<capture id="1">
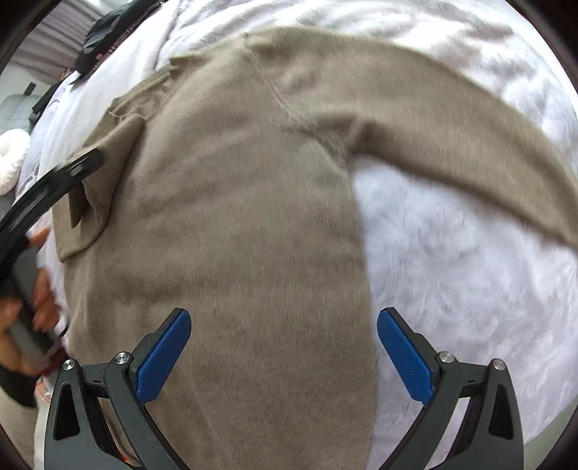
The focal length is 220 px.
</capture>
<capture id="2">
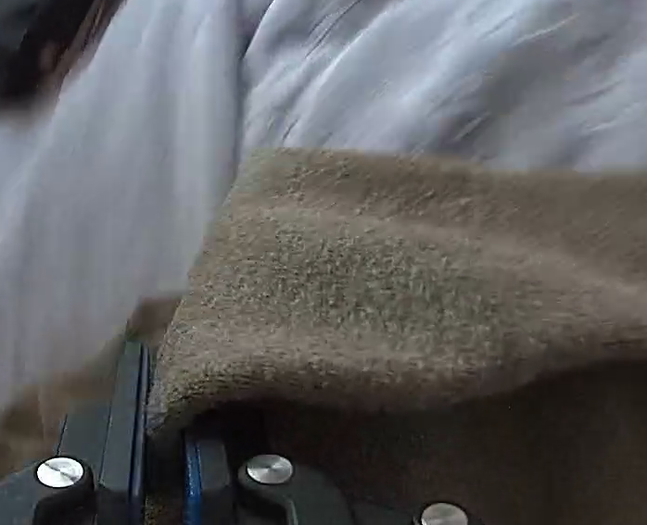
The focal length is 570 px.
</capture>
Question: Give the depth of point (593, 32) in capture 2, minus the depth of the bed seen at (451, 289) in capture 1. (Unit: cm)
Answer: 8.5 cm

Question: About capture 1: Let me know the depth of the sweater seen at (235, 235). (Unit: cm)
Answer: 15.8 cm

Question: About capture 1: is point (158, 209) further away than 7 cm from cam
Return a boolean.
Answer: true

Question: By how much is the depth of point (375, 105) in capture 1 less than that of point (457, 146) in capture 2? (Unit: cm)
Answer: 10.8 cm

